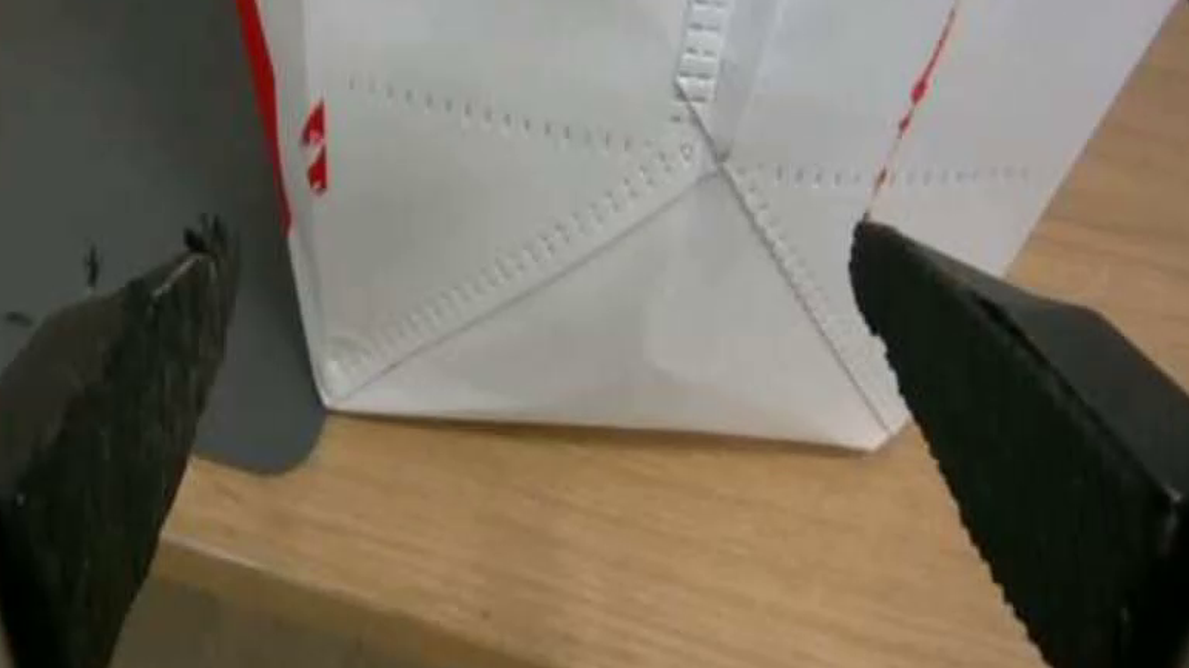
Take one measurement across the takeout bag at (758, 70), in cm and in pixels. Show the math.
Real size ≈ 22.4 cm
Edge pixels: (255, 70), (1128, 70)
Apparent size = 1128 - 255 = 873 px
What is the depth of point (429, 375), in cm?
23.5
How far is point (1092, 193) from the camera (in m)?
0.346
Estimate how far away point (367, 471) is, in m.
0.242
